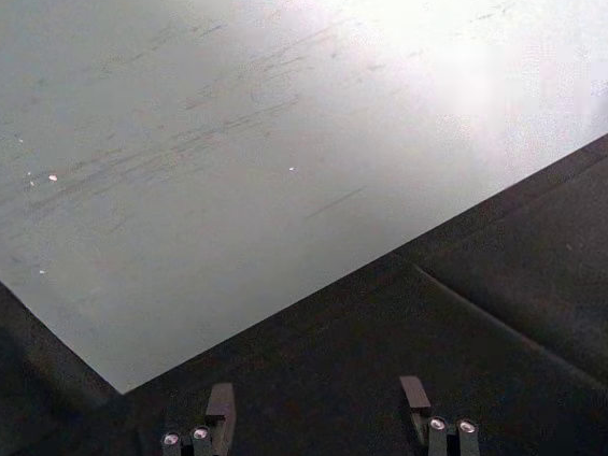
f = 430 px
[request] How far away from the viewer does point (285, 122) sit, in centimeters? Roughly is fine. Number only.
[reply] 67
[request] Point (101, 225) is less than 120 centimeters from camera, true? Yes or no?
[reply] Yes.
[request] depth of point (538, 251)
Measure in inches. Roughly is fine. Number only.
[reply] 14
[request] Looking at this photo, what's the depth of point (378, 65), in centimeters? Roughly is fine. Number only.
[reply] 69
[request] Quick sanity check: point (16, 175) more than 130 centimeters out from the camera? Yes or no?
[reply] No.
